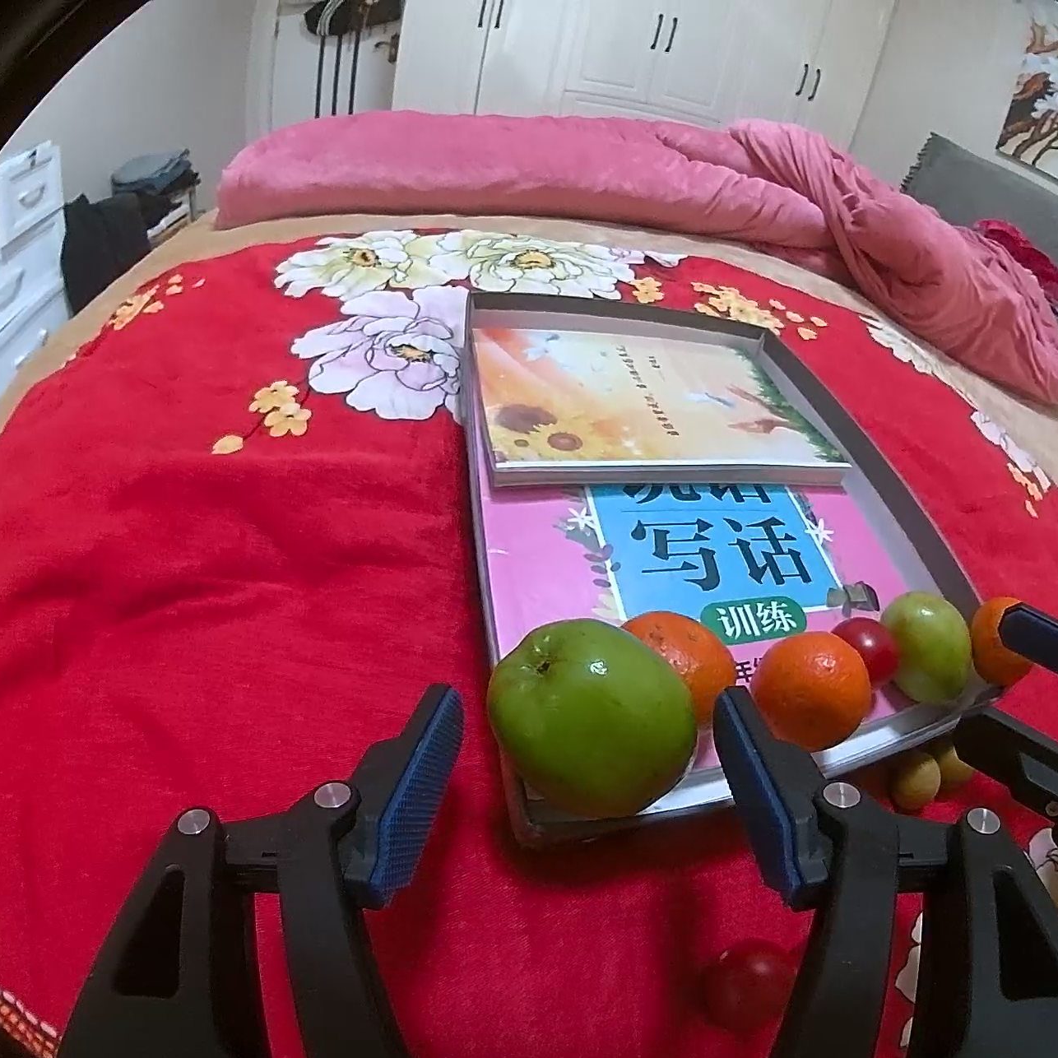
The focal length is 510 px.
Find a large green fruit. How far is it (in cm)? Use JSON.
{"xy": [591, 714], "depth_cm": 9.6}
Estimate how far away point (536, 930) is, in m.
0.114
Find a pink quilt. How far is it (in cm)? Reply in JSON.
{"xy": [760, 183], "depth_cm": 59.1}
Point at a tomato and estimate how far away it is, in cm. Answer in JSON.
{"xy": [747, 981], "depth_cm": 10.3}
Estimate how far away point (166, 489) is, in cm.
16.6
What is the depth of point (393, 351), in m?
0.262
